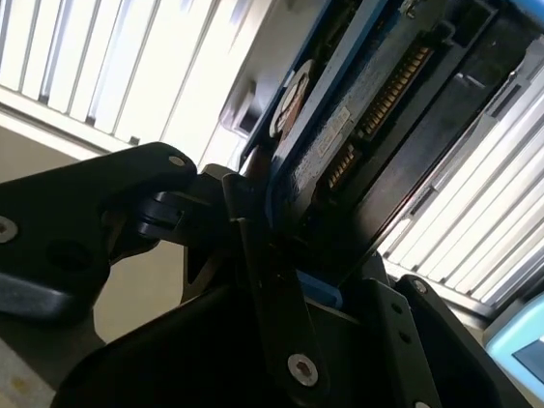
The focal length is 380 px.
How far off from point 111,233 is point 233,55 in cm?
24.9

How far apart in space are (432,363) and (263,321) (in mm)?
57

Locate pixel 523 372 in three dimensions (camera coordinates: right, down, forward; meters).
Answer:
(0.296, 0.198, 0.444)

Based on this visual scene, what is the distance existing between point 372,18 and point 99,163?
8.9cm

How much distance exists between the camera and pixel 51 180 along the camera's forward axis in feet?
0.269

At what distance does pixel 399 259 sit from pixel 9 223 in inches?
15.42

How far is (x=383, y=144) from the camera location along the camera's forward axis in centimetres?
10.0

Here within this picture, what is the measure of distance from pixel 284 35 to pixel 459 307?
36.5 cm

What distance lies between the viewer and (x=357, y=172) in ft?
0.342

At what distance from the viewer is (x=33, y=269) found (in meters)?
0.063

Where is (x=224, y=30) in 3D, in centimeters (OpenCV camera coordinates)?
(-3.7, -13.5, 29.6)

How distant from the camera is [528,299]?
418mm

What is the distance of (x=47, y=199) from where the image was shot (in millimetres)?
77

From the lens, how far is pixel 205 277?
0.102 metres

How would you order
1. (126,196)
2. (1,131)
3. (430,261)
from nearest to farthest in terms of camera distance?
(126,196)
(1,131)
(430,261)

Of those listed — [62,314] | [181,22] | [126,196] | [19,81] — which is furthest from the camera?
[19,81]

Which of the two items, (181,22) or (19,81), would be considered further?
(19,81)

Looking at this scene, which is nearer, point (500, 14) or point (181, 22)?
point (500, 14)

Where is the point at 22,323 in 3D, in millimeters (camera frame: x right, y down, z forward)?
(-41, 20, 63)

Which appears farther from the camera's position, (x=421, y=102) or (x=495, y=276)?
(x=495, y=276)

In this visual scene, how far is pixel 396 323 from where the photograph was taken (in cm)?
9.2

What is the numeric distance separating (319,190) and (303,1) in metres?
0.225

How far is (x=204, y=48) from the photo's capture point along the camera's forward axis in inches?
11.92
